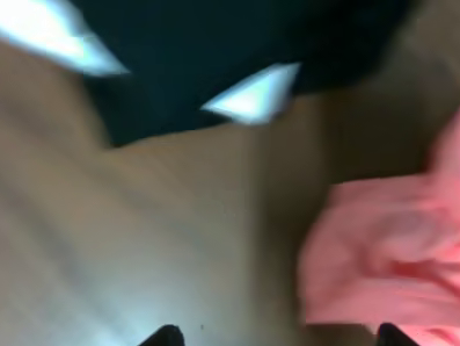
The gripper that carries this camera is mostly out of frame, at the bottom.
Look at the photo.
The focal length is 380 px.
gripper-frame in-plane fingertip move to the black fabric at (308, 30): right by 1.7 centimeters, up by 7.0 centimeters
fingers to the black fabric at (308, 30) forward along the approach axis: 11.6 centimeters
